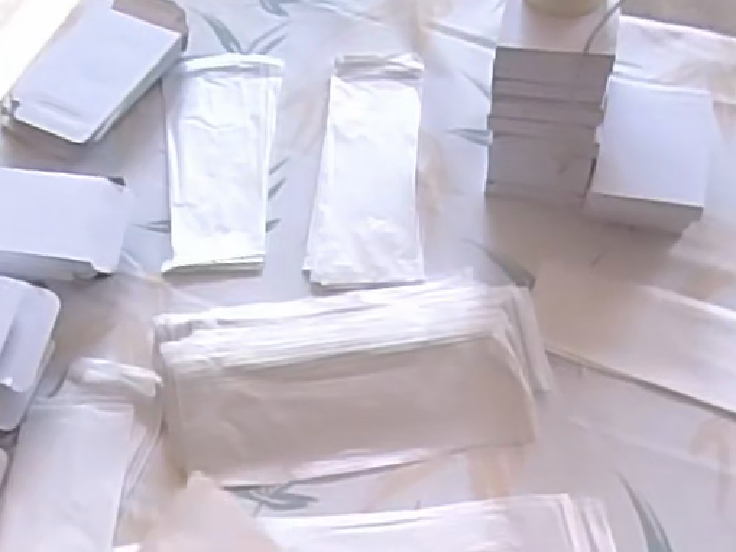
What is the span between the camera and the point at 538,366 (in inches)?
28.57

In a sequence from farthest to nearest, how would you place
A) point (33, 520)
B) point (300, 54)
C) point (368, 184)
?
point (300, 54), point (368, 184), point (33, 520)

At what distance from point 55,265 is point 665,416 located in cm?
49.5

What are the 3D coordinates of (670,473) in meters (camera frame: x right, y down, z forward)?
(0.221, 0.144, 0.682)

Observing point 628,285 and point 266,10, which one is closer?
point 628,285

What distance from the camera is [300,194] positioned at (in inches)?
33.39

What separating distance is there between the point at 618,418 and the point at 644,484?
53mm

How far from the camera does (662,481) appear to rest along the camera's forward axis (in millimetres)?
679

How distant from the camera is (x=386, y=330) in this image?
0.725m

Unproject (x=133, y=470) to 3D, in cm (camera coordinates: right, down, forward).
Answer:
(-17.3, 14.4, 69.5)

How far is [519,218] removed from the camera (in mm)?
801

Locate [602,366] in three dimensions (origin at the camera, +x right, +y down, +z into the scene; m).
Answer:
(0.182, 0.070, 0.729)

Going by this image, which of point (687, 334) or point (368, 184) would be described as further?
point (368, 184)

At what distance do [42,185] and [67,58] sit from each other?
7.09 inches

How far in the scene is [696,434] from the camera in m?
0.694

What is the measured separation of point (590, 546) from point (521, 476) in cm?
7.2

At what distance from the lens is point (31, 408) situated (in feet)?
2.395

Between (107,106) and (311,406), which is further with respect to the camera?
(107,106)

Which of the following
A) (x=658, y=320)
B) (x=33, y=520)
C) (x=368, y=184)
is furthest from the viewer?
(x=368, y=184)

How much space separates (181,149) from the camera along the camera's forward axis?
883 mm

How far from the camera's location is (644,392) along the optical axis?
2.344 ft

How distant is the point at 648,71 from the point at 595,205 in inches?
8.00

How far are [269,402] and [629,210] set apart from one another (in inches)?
13.10
